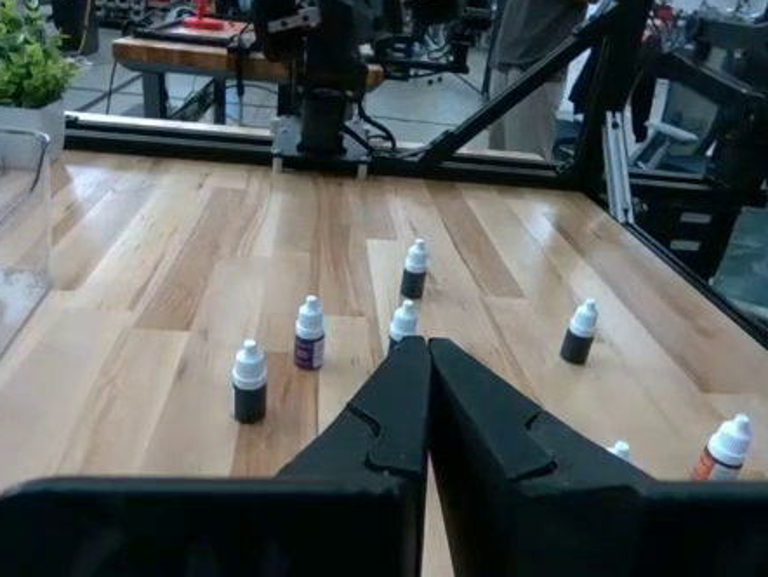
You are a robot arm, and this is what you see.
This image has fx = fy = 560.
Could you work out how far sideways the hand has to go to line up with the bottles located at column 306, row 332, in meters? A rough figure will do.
left 0.06 m

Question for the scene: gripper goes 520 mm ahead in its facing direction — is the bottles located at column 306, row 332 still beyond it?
no

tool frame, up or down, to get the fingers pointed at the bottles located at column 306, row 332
down

